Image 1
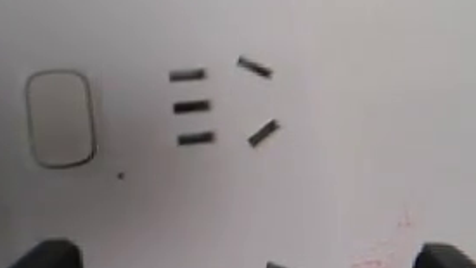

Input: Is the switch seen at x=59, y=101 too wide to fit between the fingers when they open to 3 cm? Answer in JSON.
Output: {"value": false}
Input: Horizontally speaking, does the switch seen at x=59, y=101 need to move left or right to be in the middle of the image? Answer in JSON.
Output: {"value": "right"}
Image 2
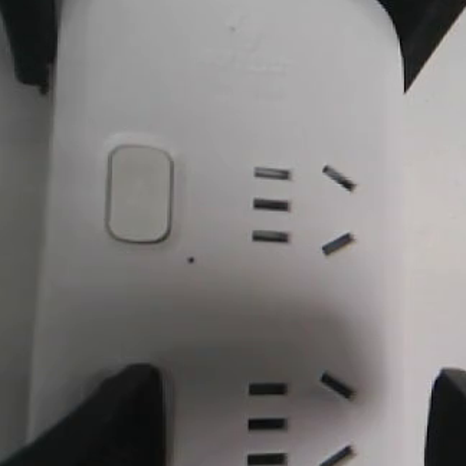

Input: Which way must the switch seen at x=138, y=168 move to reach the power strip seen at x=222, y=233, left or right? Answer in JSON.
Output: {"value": "right"}
